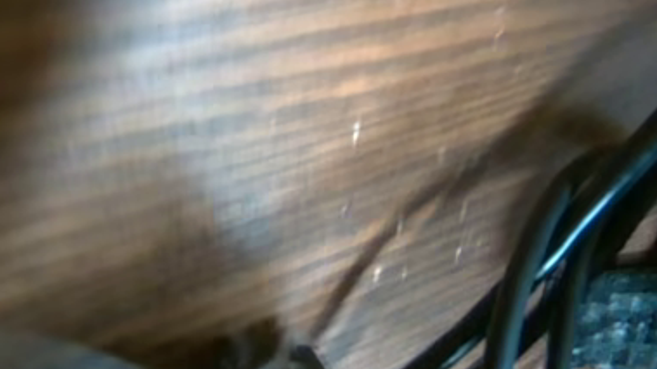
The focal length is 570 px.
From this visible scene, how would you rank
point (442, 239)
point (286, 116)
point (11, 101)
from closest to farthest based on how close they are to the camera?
point (11, 101), point (286, 116), point (442, 239)

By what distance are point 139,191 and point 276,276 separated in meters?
0.03

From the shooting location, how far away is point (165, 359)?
88 mm

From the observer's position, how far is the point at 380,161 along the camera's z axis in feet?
0.31

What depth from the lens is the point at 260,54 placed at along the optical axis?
75mm

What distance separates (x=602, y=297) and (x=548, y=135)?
0.03 meters

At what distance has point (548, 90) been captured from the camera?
0.11 m

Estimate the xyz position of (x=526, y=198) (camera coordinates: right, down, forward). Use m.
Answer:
(0.040, 0.003, 0.121)

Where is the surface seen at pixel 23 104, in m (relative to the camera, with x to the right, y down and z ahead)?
(-0.035, -0.009, 0.061)

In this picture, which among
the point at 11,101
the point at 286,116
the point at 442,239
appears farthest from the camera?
the point at 442,239

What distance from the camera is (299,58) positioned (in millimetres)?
78

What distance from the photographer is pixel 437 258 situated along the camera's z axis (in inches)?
4.47

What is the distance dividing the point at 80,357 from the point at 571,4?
100 millimetres

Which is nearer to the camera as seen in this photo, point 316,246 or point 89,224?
point 89,224

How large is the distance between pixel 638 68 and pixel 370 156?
6.8 centimetres

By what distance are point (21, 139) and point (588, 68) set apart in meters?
0.10

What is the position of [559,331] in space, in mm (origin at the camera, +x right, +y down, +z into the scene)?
(41, 26, 106)

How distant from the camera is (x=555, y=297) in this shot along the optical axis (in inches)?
4.35

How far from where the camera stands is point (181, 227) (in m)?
0.08

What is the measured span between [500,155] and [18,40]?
8.5cm

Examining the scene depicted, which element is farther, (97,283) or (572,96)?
(572,96)

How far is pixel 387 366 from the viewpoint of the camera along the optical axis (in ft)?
0.40

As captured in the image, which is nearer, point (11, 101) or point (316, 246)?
point (11, 101)
